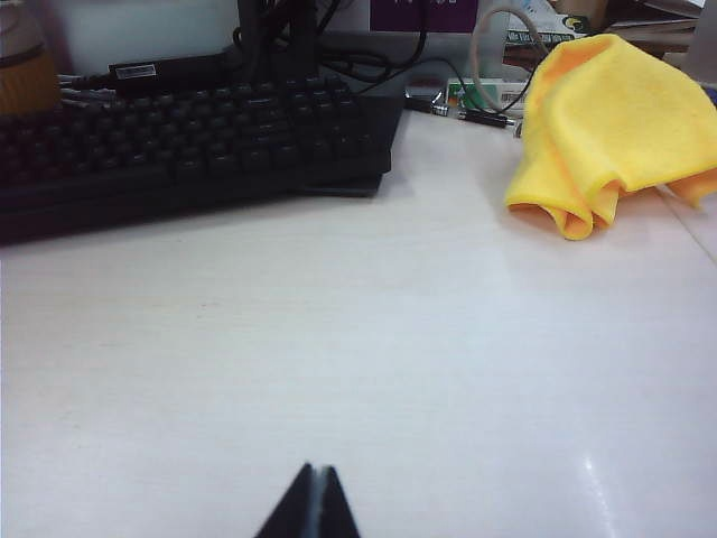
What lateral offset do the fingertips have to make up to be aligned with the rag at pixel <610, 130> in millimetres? right: 183
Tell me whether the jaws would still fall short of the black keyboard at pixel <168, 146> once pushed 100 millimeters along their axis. Yes
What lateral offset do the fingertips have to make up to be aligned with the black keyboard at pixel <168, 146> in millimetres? left: 148
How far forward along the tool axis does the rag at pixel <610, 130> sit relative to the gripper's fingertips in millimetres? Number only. 314
